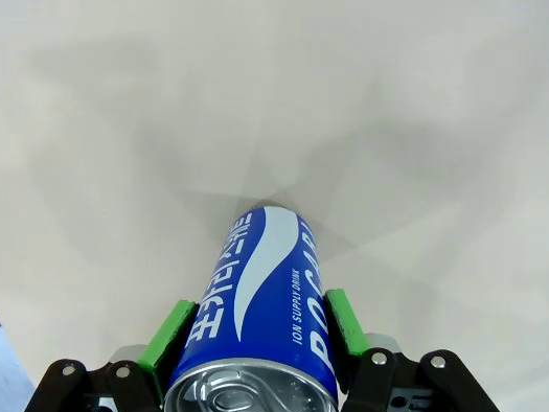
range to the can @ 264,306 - 117 millimetres
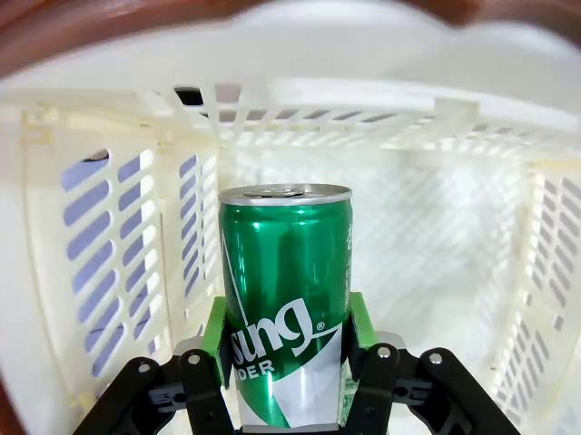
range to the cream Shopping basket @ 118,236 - 115 millimetres
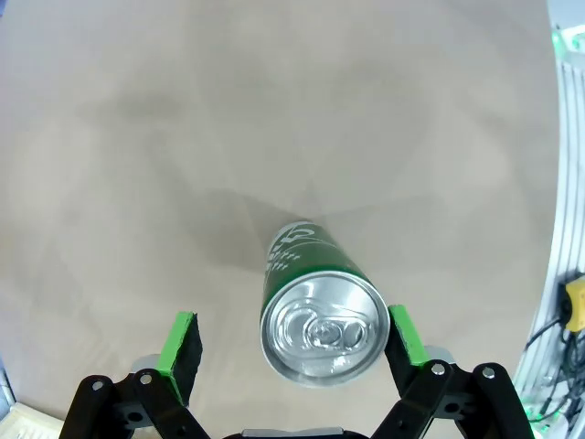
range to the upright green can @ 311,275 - 121 millimetres
